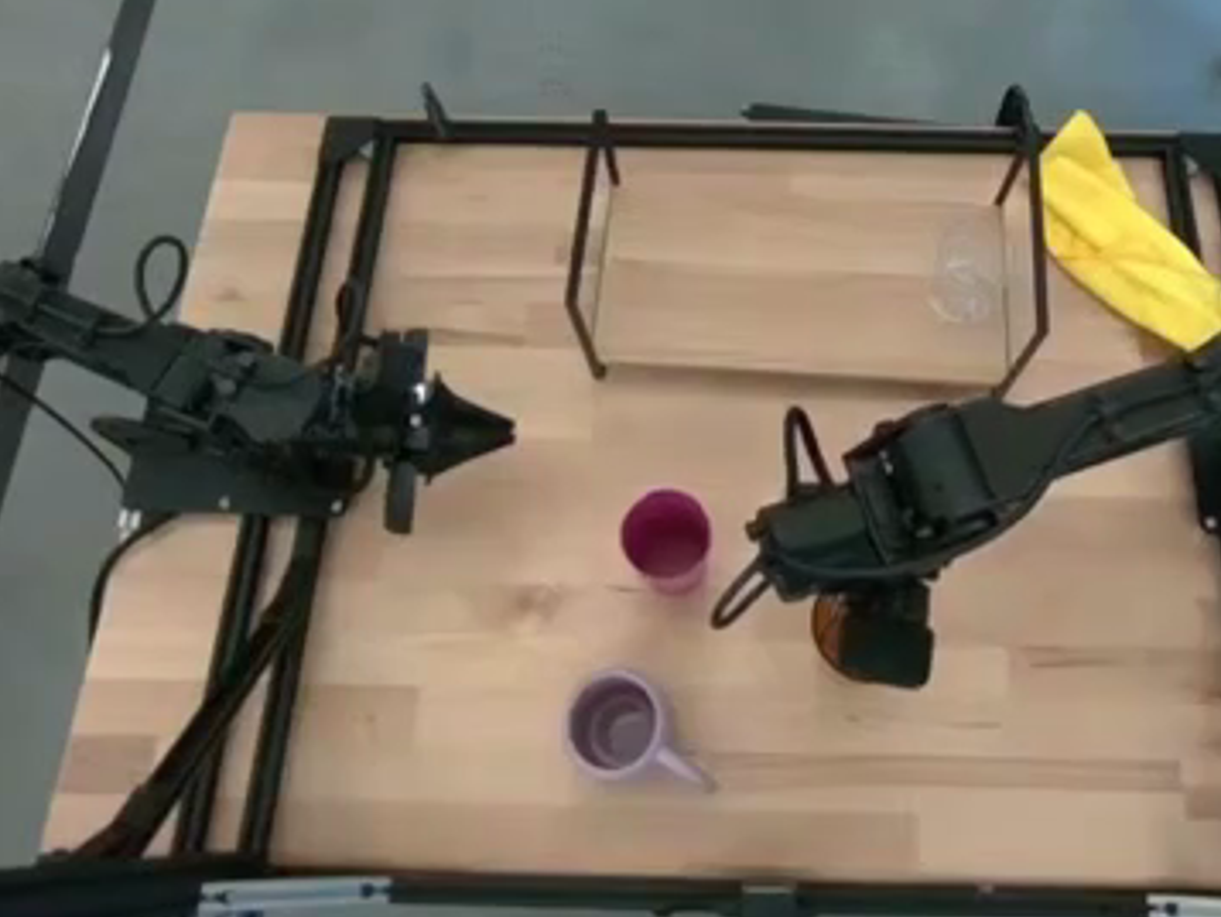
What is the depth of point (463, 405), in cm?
91.5
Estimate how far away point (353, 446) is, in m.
0.87
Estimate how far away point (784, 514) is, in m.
0.66
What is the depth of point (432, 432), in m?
0.87
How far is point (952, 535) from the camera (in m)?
0.60
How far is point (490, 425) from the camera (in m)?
0.92
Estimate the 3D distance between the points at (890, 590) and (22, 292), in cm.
72.7
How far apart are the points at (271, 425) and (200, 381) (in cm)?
10.6
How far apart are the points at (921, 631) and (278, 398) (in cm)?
48.2
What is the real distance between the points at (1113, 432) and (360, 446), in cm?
57.5
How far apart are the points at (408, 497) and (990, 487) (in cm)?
45.1
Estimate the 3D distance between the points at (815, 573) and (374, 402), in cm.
38.8
